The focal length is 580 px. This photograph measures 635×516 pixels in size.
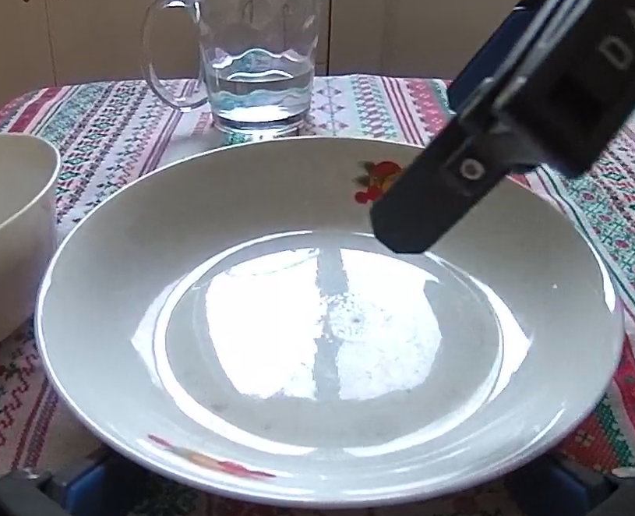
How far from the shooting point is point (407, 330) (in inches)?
7.19

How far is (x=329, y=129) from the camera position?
34.5cm

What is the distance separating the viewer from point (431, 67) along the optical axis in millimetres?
899

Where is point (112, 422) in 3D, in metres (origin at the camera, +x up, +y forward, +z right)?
(-0.037, 0.125, -0.048)

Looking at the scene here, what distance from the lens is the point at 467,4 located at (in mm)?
837

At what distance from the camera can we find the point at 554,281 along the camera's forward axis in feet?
0.575

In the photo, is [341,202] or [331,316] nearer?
[331,316]

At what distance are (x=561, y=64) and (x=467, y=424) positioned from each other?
0.322 ft

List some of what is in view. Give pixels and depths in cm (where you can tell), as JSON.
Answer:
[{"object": "white plate", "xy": [329, 323], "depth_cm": 18.7}, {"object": "glass mug", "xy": [255, 47]}]

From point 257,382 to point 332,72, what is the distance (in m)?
0.809

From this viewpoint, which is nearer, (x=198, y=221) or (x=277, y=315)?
(x=277, y=315)

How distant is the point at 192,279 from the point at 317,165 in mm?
70

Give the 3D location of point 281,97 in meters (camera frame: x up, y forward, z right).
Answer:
(0.093, 0.328, -0.021)

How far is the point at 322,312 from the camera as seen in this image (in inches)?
7.51

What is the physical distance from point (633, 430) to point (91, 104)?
1.265 feet

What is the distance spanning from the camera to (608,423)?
16.1 centimetres

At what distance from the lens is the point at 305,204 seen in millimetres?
230

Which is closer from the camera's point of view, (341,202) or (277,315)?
(277,315)
